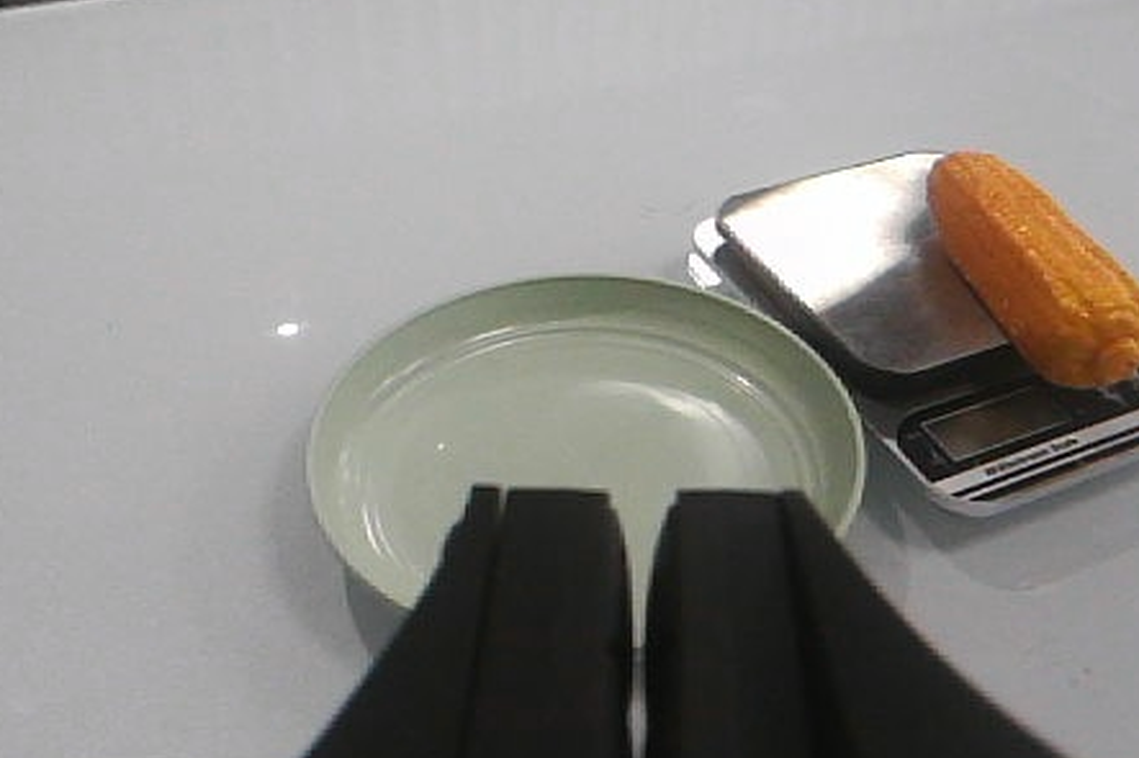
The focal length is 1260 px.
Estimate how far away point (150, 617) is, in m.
0.416
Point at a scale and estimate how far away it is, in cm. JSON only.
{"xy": [836, 255], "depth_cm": 53.6}
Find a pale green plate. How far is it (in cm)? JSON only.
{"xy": [644, 391], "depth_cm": 50.5}
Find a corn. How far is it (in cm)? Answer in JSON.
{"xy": [1065, 301], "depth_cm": 45.3}
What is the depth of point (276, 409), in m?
0.503
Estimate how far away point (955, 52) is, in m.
0.800
